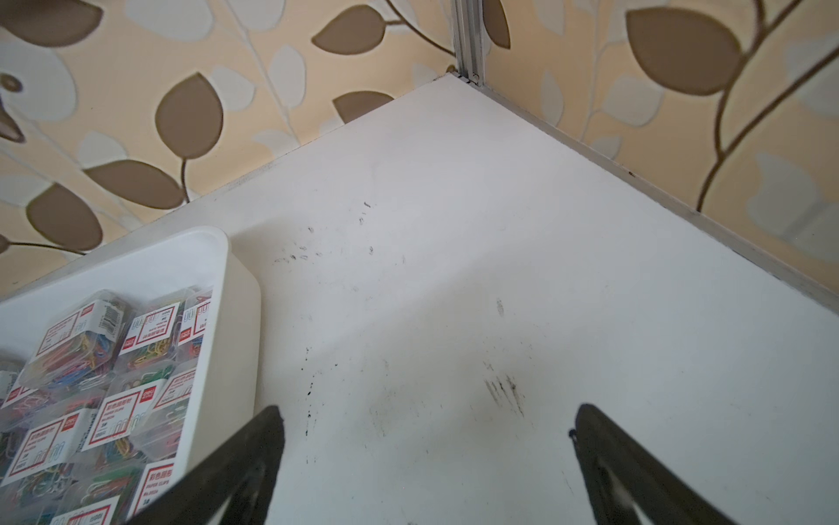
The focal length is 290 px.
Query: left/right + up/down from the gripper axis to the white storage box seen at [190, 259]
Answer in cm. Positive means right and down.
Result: -23.8, 4.5
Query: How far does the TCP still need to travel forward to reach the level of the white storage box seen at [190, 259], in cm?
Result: 19.6
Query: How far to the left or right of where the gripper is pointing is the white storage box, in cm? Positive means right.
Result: -23.8
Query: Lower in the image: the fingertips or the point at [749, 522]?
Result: the point at [749, 522]
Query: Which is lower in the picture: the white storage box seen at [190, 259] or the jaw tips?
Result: the jaw tips
